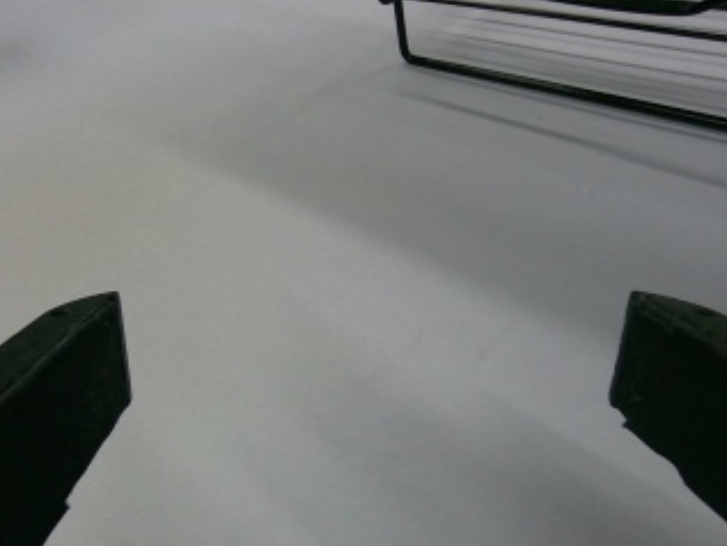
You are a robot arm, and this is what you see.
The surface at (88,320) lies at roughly 0.07 meters from the camera.
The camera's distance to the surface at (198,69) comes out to 0.29 meters.
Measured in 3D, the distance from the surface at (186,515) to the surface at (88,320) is 0.08 meters.
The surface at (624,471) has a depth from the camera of 0.12 meters.
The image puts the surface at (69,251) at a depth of 0.20 meters.
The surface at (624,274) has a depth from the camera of 0.16 meters.
